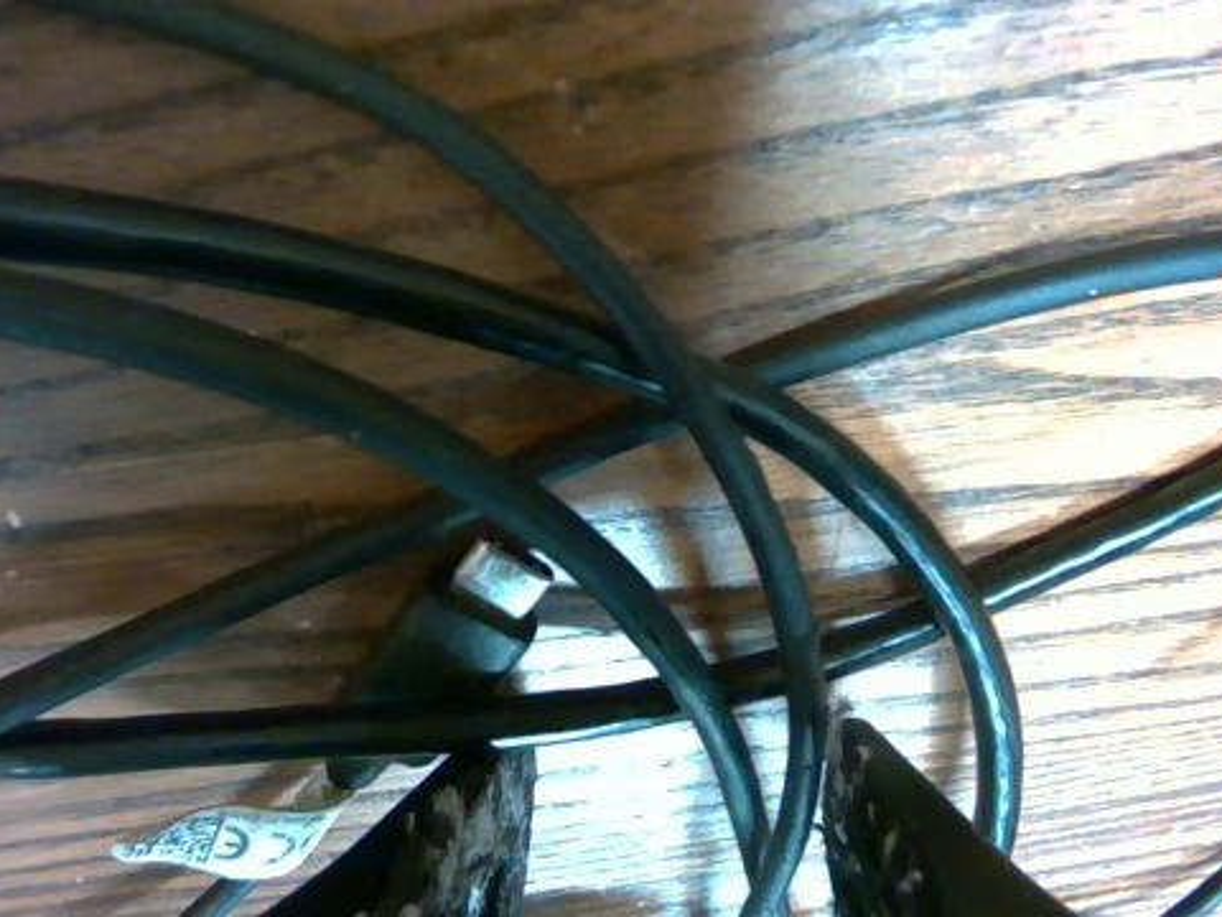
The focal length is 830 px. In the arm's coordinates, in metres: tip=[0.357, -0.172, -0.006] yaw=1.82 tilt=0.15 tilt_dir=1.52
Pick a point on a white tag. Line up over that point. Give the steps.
White tag: at (238, 841)
Where the gripper would land: (677, 732)
Offset right in the image ≈ -0.050 m
Offset up in the image ≈ -0.007 m
Image right, in the arm's axes = (cos(yaw), sin(yaw)) = (cos(1.82), sin(1.82)) = (-0.247, 0.969)
Image up, in the arm's axes = (-sin(yaw), cos(yaw)) = (-0.969, -0.247)
Move = offset right × image right + offset up × image up = -0.050 × (-0.247, 0.969) + (-0.007) × (-0.969, -0.247) = (0.019, -0.047) m
New position = tip + move = (0.357, -0.172) + (0.019, -0.047) = (0.376, -0.219) m
Distance to move = √(0.019² + (-0.047)²) = 0.051 m
Lined up already (within 0.02 m)? 0.051 ≥ 0.02, so no
